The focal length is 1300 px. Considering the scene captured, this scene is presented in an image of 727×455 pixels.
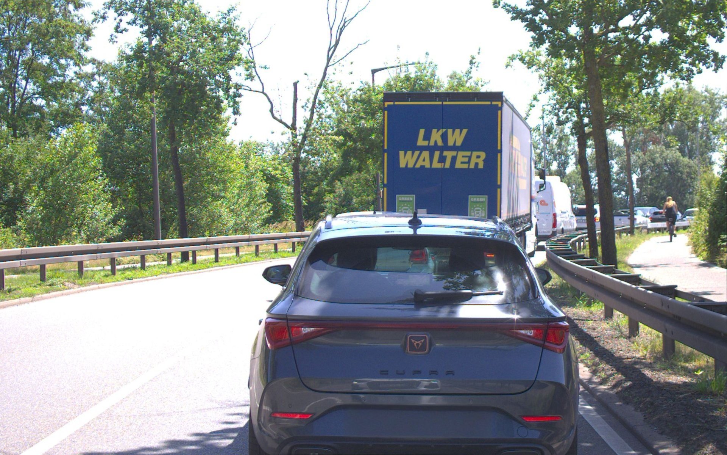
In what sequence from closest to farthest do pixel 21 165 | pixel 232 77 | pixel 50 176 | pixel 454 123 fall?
1. pixel 454 123
2. pixel 232 77
3. pixel 50 176
4. pixel 21 165

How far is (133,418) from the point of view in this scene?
360 inches

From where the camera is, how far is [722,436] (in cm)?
777

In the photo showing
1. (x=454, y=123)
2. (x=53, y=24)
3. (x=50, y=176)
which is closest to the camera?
(x=454, y=123)

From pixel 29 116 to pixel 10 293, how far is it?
39.4 meters

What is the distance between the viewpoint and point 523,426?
5.85 meters

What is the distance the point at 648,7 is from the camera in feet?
66.2

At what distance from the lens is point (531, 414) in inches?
234

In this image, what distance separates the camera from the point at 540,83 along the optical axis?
103 feet

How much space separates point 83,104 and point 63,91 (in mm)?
3695

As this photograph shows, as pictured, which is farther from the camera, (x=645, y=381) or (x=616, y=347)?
(x=616, y=347)

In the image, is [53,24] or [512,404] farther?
[53,24]

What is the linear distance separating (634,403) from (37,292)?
1327 cm

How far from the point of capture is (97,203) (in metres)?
44.2

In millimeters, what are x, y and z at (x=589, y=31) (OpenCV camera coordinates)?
(3925, -3265, 22305)

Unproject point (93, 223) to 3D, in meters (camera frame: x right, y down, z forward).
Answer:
(-9.85, 0.03, 47.77)

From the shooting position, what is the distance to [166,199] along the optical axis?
4132 centimetres

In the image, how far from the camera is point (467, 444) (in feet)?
19.2

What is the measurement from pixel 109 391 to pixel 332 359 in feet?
16.4

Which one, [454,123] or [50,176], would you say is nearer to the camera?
[454,123]

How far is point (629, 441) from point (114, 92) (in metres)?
53.2

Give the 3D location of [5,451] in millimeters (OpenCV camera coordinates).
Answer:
(-2145, 1369, 7830)

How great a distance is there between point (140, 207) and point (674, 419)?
39.7 meters
